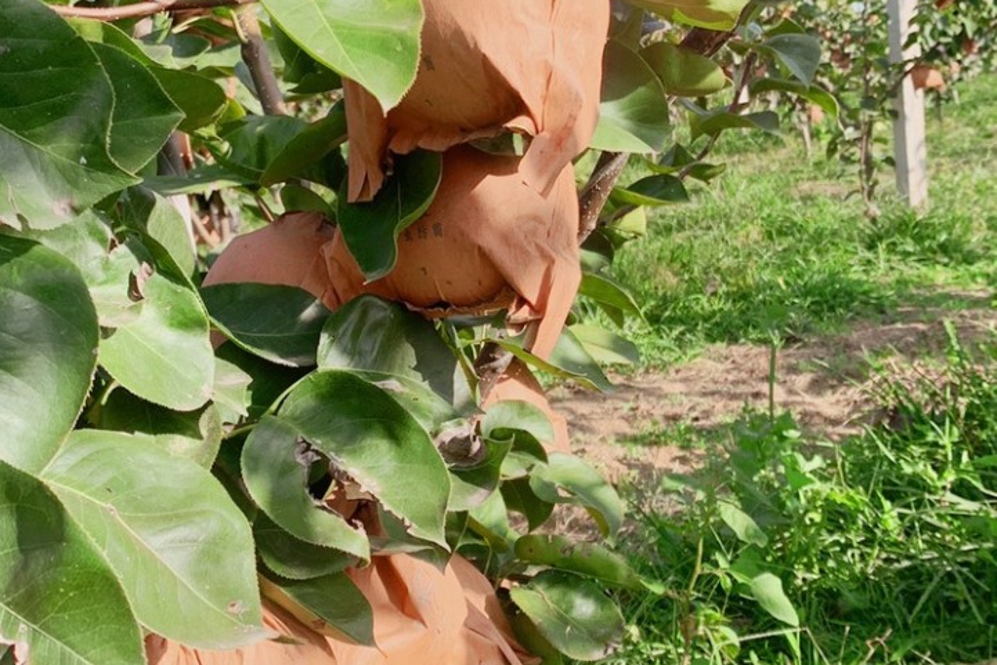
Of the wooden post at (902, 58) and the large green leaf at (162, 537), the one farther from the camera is the wooden post.
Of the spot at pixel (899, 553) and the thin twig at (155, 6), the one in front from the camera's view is the thin twig at (155, 6).
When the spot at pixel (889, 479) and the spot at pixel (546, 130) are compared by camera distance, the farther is the spot at pixel (889, 479).
